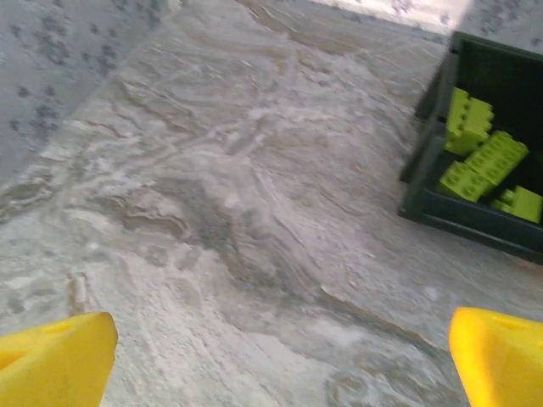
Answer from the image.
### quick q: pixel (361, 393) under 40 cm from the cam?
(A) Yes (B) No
A

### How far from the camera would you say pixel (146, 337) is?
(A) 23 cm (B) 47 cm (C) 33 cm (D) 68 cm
A

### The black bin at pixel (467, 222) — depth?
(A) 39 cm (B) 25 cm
B

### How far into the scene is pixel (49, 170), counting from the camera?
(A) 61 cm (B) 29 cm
B

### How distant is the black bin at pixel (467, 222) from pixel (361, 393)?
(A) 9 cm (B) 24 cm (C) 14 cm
C

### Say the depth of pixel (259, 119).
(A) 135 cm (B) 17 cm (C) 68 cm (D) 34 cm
D

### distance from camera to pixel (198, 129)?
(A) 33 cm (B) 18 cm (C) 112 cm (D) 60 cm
A

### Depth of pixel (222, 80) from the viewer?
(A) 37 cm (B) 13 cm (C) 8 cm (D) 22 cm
A

